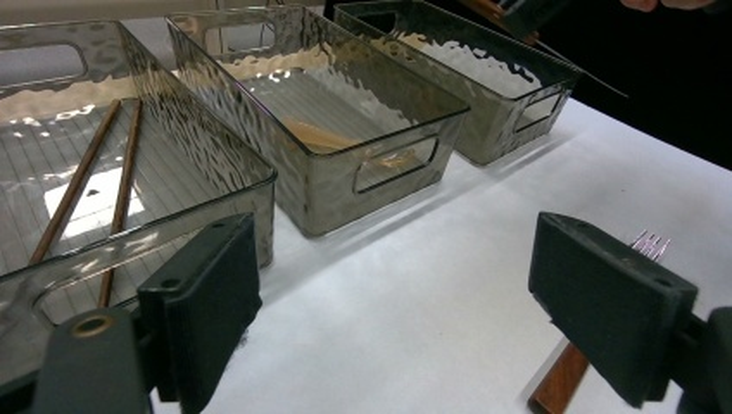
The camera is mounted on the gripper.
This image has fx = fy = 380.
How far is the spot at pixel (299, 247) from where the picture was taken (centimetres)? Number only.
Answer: 27.0
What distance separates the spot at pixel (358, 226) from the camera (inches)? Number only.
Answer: 11.5
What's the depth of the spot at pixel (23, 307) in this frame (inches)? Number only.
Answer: 5.9
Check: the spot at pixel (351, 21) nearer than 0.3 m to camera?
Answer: nope
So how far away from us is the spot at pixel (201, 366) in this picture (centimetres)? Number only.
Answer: 6.7
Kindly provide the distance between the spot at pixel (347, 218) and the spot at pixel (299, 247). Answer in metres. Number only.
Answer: 0.043
